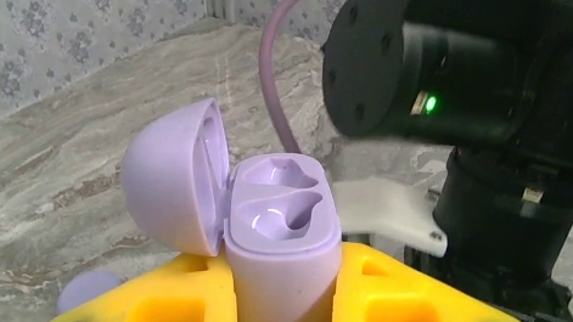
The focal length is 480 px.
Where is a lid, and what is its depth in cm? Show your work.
Pixel: (175, 169)
Endpoints: (167, 244), (181, 108)
Apparent size = √((181 − 167)² + (244 − 108)²) = 137 px
Real size ≈ 2.2 cm
Distance from the camera = focal length × real size ÷ apparent size = 480 × 2.2 ÷ 137 = 7.7 cm
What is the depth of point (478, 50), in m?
0.158
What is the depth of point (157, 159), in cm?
7.1
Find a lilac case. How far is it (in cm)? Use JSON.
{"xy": [269, 208], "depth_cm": 7.8}
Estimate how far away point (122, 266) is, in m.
0.407
